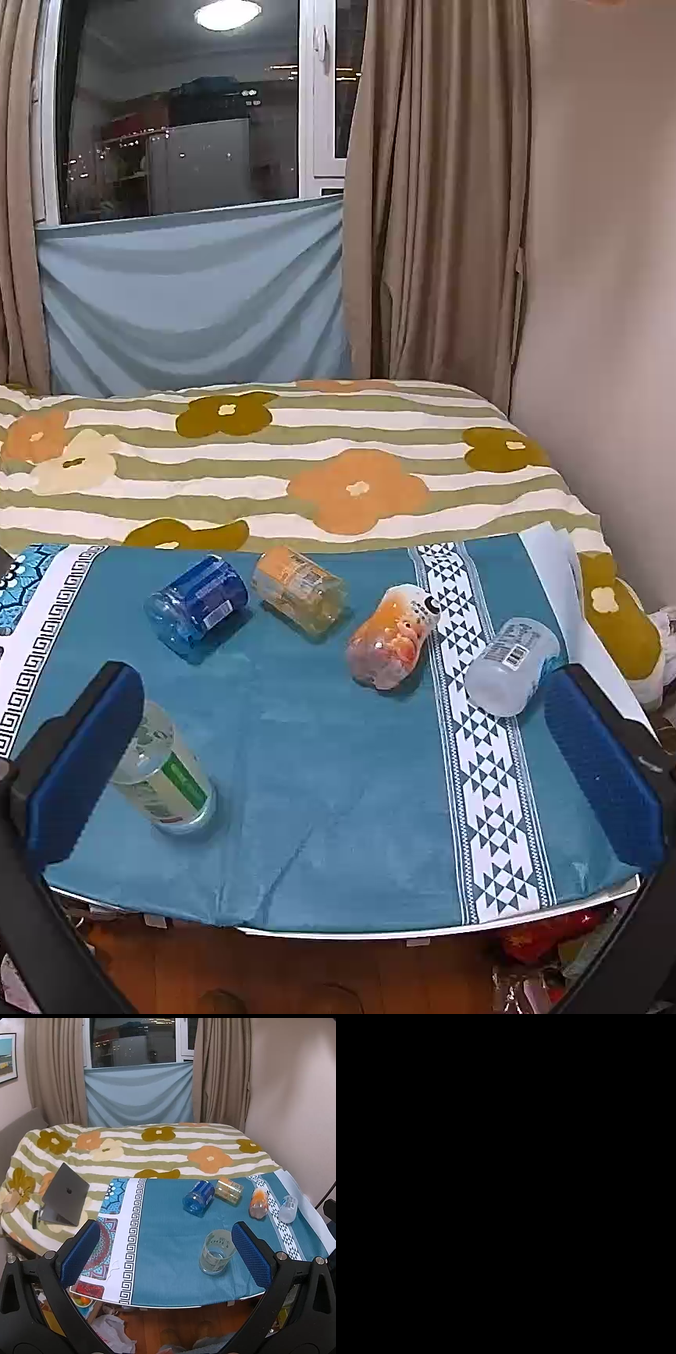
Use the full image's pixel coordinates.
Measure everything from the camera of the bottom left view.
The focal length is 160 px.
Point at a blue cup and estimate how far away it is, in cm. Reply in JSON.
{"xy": [198, 1196], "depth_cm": 40.9}
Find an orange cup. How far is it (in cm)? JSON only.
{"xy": [260, 1203], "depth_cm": 38.5}
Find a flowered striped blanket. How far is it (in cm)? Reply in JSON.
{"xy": [142, 1147], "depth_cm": 106.2}
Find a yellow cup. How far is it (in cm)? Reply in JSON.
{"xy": [229, 1190], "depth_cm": 43.9}
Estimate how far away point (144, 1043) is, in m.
1.126
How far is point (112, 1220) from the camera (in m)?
0.421
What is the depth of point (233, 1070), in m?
1.193
